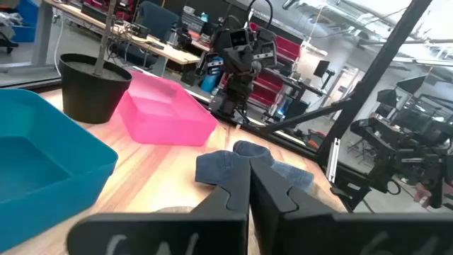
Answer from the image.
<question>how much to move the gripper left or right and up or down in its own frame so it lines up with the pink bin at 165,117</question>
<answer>0.129 m to the left, 0.072 m down</answer>
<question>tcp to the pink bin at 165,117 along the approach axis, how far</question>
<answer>0.319 m</answer>
